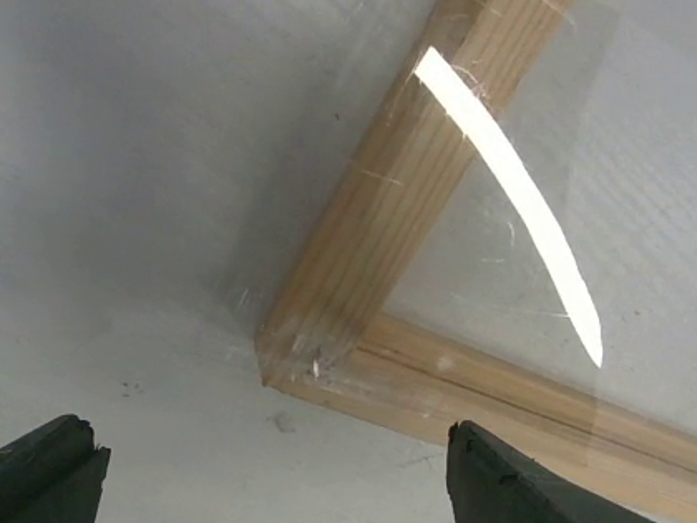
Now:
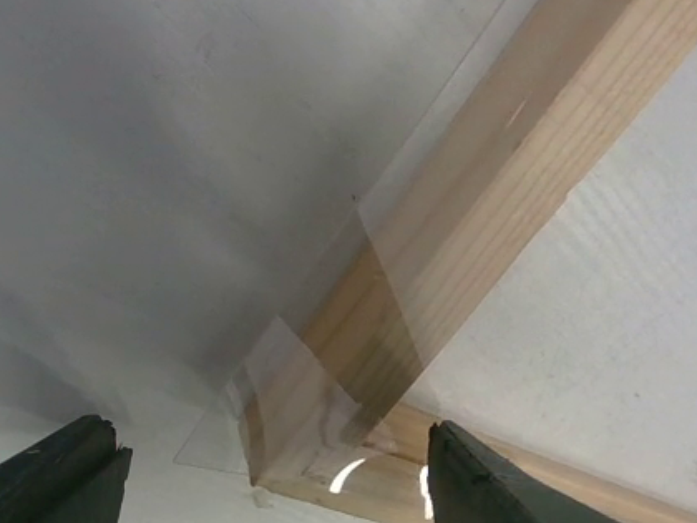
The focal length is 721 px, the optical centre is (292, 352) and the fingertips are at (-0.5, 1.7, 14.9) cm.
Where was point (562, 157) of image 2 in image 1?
[505, 50]
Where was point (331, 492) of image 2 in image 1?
[338, 394]
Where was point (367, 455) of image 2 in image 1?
[368, 360]
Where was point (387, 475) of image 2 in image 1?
[389, 379]
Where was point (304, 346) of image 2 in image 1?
[301, 261]
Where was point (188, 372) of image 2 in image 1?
[198, 290]
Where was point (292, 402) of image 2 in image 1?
[293, 311]
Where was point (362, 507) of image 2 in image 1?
[369, 410]
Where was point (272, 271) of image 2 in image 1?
[268, 189]
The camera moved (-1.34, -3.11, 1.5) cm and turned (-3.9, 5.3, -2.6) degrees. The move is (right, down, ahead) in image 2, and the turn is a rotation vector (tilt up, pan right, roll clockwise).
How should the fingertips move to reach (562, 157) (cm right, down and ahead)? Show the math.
In image 1: (505, 50)
Lens distortion: small
Corrected for the turn = (505, 50) rotated by (3.9, -5.3, 2.6) degrees = (454, 7)
Parallax in y = 7 − 157 = -150 px
Pixels from centre = 7 − 352 = -345 px
Depth = (focal length × move down − pixels from centre × move ahead) / parallax = (721 × (-3.11) − (-345) × 1.5) / (-150) = (-2242.31 − (-517.5)) / (-150) = -1724.81 / (-150) = 11.5 cm
Right of the camera = (x − centre x) × depth / focal length = (562 − 292) × 11.5 / 721 = 4.3 cm
Down from the camera = (y − centre y) × depth / focal length = (157 − 352) × 11.5 / 721 = -3.1 cm
From the fingertips = (right, down, depth) − fingertips = (4.3, -3.1, 11.5) − (-0.5, 1.7, 14.9) = (4.8, -4.8, -3.4) cm
Between the fingers? no
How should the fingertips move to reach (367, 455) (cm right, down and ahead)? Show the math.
In image 1: (368, 360)
Lens distortion: small
Corrected for the turn = (368, 360) rotated by (3.9, -5.3, 2.6) degrees = (302, 313)
Parallax in y = 313 − 455 = -142 px
Pixels from centre = 313 − 352 = -39 px
Depth = (focal length × move down − pixels from centre × move ahead) / parallax = (721 × (-3.11) − (-39) × 1.5) / (-142) = (-2242.31 − (-58.5)) / (-142) = -2183.81 / (-142) = 15.4 cm
Right of the camera = (x − centre x) × depth / focal length = (367 − 292) × 15.4 / 721 = 1.6 cm
Down from the camera = (y − centre y) × depth / focal length = (455 − 352) × 15.4 / 721 = 2.2 cm
From the fingertips = (right, down, depth) − fingertips = (1.6, 2.2, 15.4) − (-0.5, 1.7, 14.9) = (2.1, 0.5, 0.5) cm
Between the fingers? maybe
